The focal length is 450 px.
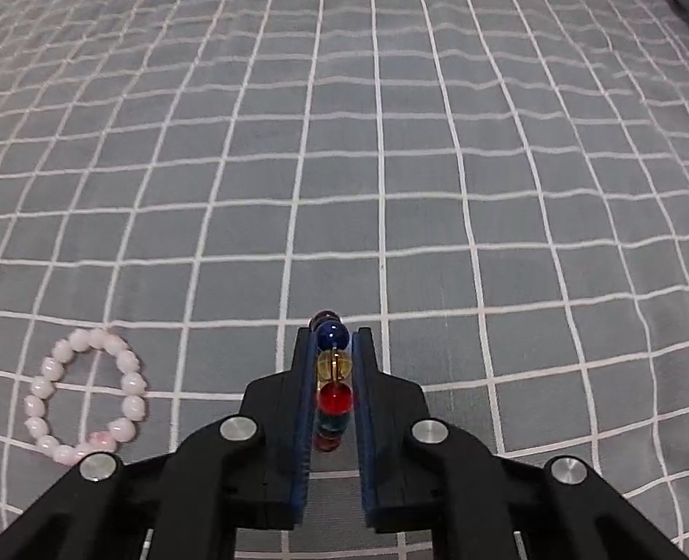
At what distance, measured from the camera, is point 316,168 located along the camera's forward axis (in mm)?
265

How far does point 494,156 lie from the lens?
10.67 inches

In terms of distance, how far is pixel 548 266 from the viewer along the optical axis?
23.2 centimetres

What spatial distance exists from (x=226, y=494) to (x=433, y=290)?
0.581 feet

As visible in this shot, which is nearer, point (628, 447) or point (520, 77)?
point (628, 447)

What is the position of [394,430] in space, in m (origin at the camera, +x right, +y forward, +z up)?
(0.009, 0.078, -0.027)

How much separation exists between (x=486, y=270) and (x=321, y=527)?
0.15m

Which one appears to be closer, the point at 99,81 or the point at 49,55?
the point at 99,81

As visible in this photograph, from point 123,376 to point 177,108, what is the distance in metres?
0.20

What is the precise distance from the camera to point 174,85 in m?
0.31

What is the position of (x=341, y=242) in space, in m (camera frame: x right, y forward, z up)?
(-0.002, 0.240, 0.020)

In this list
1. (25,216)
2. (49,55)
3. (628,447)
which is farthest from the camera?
(49,55)

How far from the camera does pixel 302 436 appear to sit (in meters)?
0.08

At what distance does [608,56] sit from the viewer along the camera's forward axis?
334 millimetres

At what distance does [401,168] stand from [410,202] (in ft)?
0.09

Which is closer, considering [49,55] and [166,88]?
[166,88]

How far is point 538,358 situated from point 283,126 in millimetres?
211

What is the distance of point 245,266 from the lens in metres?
0.23

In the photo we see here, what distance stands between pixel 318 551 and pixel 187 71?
0.34 metres

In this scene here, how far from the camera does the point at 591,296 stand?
0.727 feet

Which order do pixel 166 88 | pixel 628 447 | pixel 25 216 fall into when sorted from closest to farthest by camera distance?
1. pixel 628 447
2. pixel 25 216
3. pixel 166 88

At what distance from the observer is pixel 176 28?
34.6 cm

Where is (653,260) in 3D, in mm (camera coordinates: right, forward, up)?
(190, 231, 7)
